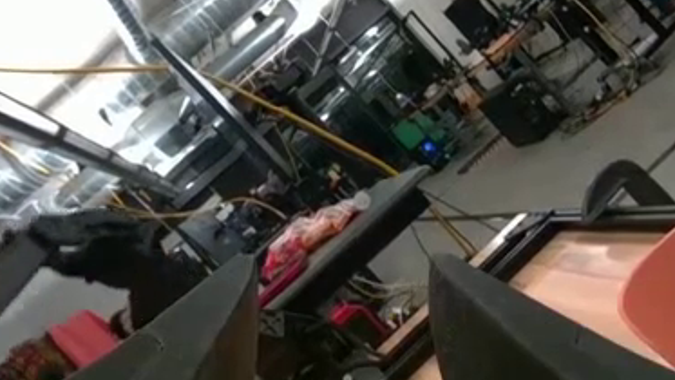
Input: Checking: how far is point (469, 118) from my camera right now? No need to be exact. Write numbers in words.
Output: Five hundred seventeen centimetres.
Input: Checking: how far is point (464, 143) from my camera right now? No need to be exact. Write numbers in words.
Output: Five hundred twenty-one centimetres.
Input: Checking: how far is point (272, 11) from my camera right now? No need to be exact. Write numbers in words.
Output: Four hundred ninety-seven centimetres.
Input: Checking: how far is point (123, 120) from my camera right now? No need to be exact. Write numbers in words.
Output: Four hundred fifty-nine centimetres.
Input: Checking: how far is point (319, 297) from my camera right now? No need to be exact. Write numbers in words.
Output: One hundred four centimetres.
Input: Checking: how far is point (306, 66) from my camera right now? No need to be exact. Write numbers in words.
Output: Five hundred three centimetres.
